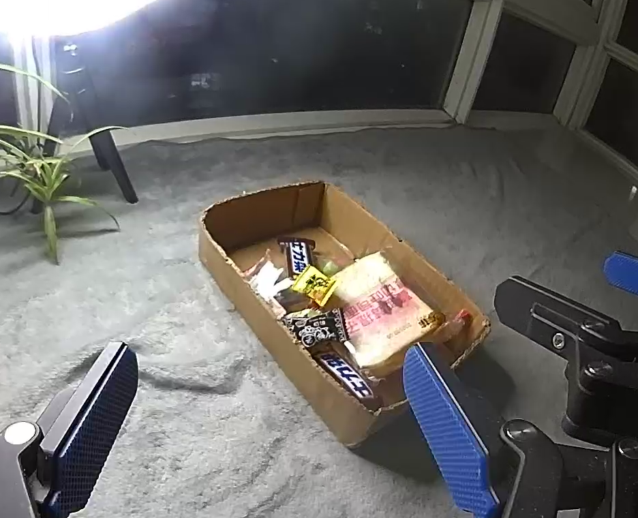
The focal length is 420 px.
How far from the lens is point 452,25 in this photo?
0.803 m

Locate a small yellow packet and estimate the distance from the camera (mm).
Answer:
(313, 285), 377 mm

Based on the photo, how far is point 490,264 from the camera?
1.779 feet

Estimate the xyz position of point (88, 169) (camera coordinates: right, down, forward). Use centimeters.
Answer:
(-31.9, -12.3, 51.1)

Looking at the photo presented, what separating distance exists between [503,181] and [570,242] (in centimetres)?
19.1

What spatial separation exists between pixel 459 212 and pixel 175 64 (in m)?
0.492

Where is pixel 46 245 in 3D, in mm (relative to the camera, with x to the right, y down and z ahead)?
(-297, -12, 391)

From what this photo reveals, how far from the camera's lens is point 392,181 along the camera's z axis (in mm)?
654

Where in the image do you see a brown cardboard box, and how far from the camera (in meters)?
[234,276], 0.355 meters

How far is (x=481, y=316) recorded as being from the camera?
0.370 meters

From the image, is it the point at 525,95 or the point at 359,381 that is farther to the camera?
the point at 525,95

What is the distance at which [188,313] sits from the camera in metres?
0.376

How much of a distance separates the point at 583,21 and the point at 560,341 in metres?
1.392

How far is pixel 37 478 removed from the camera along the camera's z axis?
62mm

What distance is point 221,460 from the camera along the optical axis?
280mm

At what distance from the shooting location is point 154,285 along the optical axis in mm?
391

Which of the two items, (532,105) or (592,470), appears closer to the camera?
(592,470)

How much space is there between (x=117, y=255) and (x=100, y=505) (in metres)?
0.262

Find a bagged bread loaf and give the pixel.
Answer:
(378, 311)

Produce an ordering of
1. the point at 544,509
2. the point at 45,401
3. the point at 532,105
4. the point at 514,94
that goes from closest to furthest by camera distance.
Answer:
1. the point at 544,509
2. the point at 45,401
3. the point at 514,94
4. the point at 532,105
